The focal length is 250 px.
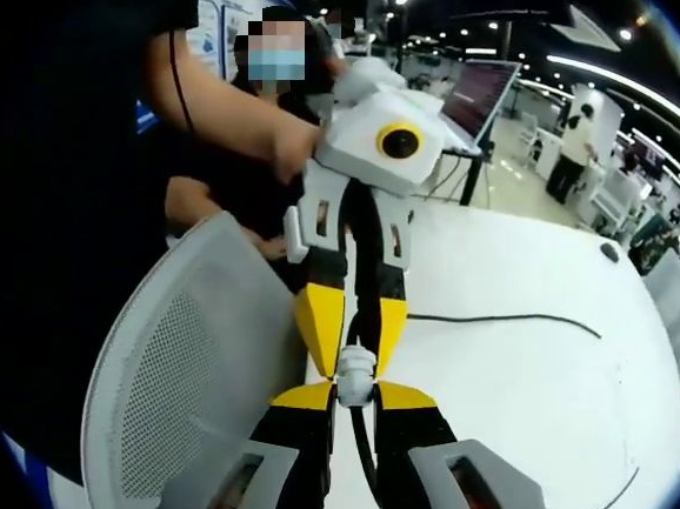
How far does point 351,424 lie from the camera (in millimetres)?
222

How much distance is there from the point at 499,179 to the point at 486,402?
3155 mm

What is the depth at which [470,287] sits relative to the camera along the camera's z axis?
14.49 inches

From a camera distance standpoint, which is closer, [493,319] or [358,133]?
[358,133]

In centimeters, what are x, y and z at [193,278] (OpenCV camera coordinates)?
(-14.3, 2.2, 21.2)

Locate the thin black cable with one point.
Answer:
(364,442)

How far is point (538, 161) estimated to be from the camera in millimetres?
2748

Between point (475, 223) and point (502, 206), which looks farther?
point (502, 206)

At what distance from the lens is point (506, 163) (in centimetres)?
302.8

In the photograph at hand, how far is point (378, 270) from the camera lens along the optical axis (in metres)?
0.149

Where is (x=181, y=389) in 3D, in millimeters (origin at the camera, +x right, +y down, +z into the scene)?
(-148, 124, 171)

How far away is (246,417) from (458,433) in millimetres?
242

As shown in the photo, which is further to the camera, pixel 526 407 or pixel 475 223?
pixel 475 223

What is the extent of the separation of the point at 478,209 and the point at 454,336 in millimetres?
379

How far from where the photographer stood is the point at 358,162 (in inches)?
5.78

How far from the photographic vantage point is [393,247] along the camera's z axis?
0.161 metres

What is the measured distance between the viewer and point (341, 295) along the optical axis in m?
0.130

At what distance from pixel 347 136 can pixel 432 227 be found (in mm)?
391
